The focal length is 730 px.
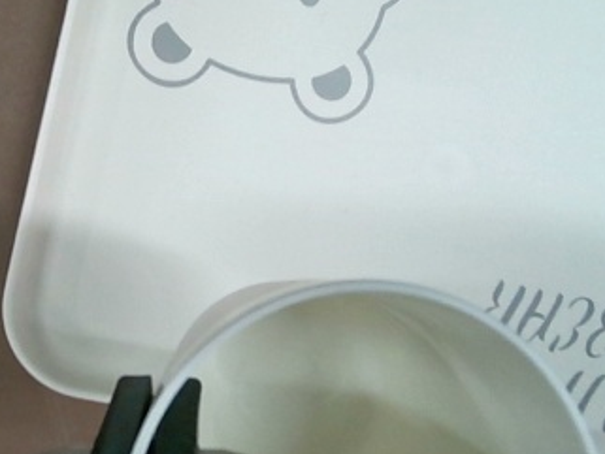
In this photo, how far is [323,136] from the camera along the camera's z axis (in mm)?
280

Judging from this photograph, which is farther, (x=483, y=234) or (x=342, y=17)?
(x=483, y=234)

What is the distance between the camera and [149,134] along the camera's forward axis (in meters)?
0.262

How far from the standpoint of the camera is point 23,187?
0.257 metres

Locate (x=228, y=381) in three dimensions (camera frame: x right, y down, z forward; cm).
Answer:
(-2.0, 4.1, 19.8)

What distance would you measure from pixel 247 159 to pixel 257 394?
101mm

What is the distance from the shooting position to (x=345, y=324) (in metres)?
0.201

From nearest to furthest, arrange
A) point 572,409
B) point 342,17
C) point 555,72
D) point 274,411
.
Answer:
point 572,409 → point 274,411 → point 342,17 → point 555,72

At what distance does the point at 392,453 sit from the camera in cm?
19.8

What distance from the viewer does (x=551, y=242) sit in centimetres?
30.9

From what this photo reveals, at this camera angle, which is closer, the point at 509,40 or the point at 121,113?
the point at 121,113

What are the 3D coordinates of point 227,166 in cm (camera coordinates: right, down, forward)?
(-2.9, -2.3, 27.1)

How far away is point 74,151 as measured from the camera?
256 mm

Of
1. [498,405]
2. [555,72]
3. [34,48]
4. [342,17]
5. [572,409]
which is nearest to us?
[572,409]

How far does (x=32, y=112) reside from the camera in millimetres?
254

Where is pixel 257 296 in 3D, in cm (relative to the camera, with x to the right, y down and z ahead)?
(-1.1, 1.5, 16.6)

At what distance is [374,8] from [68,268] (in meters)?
0.150

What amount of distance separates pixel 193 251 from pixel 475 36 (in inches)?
5.41

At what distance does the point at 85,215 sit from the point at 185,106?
5.4 cm

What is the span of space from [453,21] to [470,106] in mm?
33

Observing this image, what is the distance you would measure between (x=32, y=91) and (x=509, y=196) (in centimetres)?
18.9

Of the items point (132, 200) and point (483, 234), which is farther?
point (483, 234)

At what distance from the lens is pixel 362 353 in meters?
0.201
